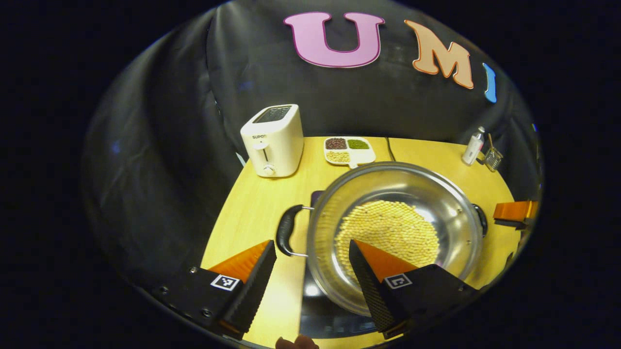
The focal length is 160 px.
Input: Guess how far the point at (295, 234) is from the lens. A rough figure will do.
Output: The camera is 0.29 meters from the point at (295, 234).
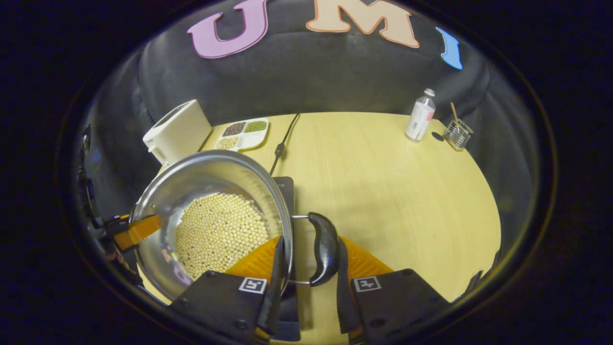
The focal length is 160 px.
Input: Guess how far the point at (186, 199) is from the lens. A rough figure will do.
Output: The camera is 0.20 meters from the point at (186, 199).
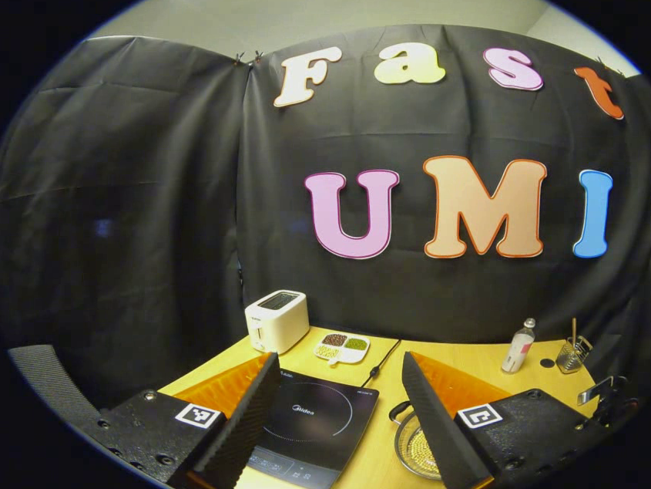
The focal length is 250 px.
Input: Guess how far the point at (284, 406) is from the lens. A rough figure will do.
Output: The camera is 0.40 meters from the point at (284, 406).
